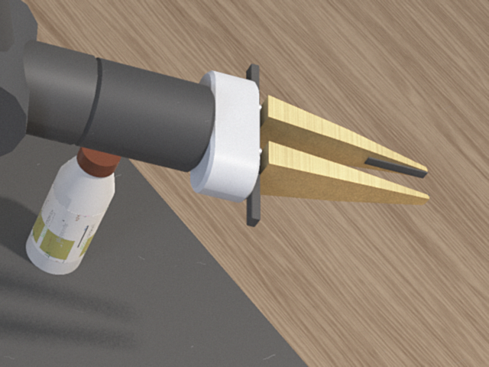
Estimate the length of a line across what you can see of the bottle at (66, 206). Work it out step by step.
Real size ≈ 4.2 cm
Edges: (47, 197), (99, 221)
Size in pixels = √((99 − 47)² + (221 − 197)²) = 57 px
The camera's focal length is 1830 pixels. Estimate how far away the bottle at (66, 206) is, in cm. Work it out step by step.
Depth = focal length × real size ÷ size in pixels = 1830 × 4.2 ÷ 57 = 134.8 cm
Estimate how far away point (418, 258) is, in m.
2.565
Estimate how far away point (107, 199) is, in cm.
134.4
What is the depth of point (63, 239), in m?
1.364
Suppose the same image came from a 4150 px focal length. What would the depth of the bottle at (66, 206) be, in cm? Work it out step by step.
Depth = focal length × real size ÷ size in pixels = 4150 × 4.2 ÷ 57 = 305.8 cm
